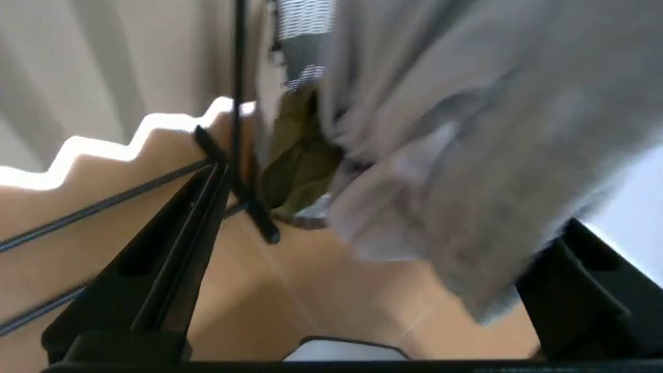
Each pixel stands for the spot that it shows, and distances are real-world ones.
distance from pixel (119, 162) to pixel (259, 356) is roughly 58 centimetres
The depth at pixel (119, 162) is 85 centimetres.
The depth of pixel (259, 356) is 69 centimetres.
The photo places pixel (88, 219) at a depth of 76 centimetres.
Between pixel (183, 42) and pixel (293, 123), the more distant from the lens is pixel (183, 42).
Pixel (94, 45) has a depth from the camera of 63 centimetres.
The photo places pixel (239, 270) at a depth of 78 centimetres.
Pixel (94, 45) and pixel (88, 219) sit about 37 centimetres from each other.
